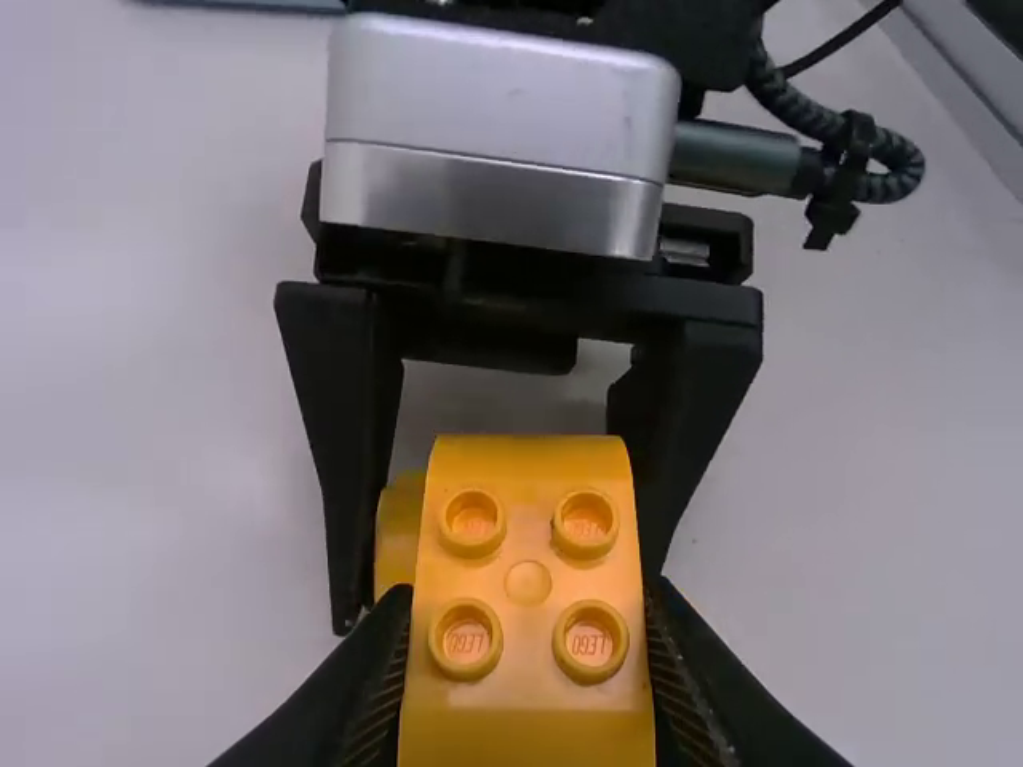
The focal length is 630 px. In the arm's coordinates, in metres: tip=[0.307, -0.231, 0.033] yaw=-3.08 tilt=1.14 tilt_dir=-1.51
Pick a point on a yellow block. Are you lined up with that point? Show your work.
Yellow block: pixel (528, 703)
Spot straight below the gripper: (528, 615)
Gap right in the image ≈ 0.000 m
Gap up in the image ≈ -0.015 m
Image right, in the arm's axes = (cos(yaw), sin(yaw)) = (cos(-3.08), sin(-3.08)) = (-0.998, -0.062)
Image up, in the arm's axes = (-sin(yaw), cos(yaw)) = (0.062, -0.998)
Move = gap right · image right + gap up · image up = 0.000 · (-0.998, -0.062) + (-0.015) · (0.062, -0.998) = (-0.001, 0.015) m
Target = tip + move = (0.307, -0.231) + (-0.001, 0.015) = (0.306, -0.216) m
Distance to move = √((-0.001)² + 0.015²) = 0.015 m
Lined up (within 0.02 m)? 0.015 < 0.02, so yes
